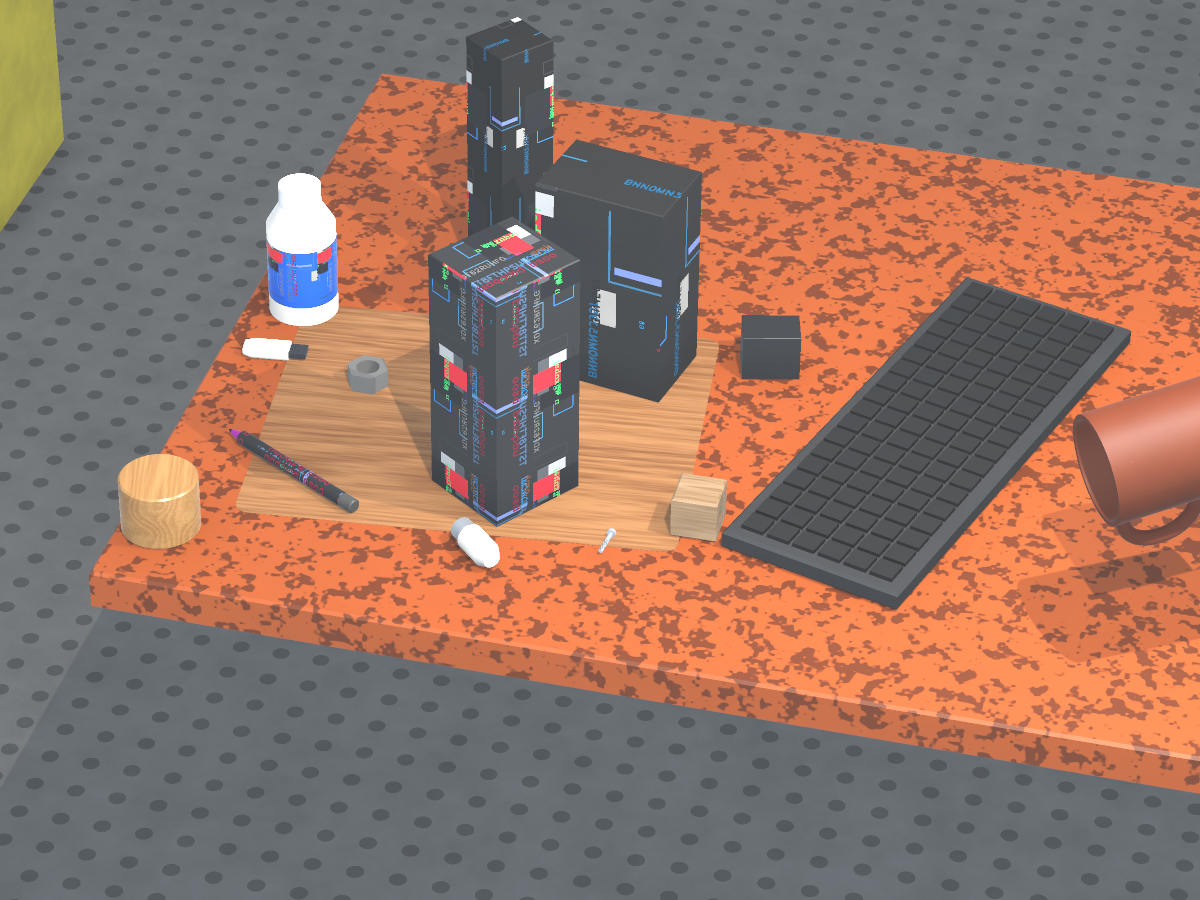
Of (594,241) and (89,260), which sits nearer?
(594,241)

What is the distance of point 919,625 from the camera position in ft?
8.504

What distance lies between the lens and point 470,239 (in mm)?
2620

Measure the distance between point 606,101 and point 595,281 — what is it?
68.27 inches

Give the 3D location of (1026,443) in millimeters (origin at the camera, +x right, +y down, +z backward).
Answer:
(289, -4, -2731)

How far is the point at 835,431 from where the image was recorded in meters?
2.735

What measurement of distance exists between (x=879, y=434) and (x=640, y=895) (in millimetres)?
800

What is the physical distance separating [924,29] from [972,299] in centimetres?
177.9

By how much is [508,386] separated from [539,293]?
6.7 centimetres

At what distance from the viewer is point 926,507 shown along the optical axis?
104.98 inches

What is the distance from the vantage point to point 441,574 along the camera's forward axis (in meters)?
2.630

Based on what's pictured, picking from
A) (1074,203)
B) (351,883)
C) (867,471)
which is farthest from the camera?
(351,883)

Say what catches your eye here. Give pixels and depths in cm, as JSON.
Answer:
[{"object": "cylinder", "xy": [159, 501], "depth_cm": 262.5}, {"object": "pen", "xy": [296, 470], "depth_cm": 270.6}]

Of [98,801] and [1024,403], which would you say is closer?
[1024,403]

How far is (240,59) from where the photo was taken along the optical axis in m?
4.533

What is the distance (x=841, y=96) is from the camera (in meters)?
4.481

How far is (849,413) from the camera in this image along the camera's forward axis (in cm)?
275.2

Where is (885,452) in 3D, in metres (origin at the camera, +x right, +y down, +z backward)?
(0.192, 0.002, -2.716)
